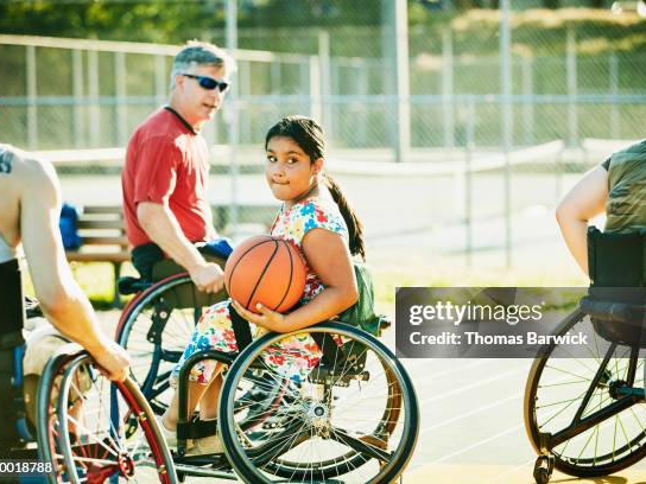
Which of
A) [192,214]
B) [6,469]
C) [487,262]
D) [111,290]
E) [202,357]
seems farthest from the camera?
[487,262]

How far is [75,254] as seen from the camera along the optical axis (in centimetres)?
1530

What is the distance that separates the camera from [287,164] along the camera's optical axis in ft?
25.3

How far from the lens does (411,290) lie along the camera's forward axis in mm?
15057

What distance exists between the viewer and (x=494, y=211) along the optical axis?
95.8 ft

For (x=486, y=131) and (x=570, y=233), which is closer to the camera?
(x=570, y=233)

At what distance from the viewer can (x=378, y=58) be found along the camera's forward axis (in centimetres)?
5456

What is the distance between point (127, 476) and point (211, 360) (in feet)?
4.44

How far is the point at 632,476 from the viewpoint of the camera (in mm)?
8099

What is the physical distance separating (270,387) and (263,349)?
55 cm

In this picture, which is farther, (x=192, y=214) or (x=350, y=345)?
(x=192, y=214)

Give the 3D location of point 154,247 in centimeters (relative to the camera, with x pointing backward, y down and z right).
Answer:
(-948, 3, -79)

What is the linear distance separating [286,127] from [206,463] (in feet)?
4.33

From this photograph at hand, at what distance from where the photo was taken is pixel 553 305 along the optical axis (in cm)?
1479

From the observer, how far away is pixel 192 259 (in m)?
8.94

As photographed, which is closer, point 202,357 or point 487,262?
point 202,357

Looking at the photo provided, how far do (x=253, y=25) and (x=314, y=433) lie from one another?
4830cm

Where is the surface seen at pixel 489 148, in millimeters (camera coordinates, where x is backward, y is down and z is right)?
(-45225, -2101, 3760)

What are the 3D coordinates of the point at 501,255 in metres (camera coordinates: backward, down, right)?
(-20.85, 0.14, 1.86)

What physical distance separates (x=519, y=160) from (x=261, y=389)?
19.8 metres

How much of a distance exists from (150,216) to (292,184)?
161 cm

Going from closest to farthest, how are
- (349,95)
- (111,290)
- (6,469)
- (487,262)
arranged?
(6,469) → (111,290) → (487,262) → (349,95)

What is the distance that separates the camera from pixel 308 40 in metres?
52.6
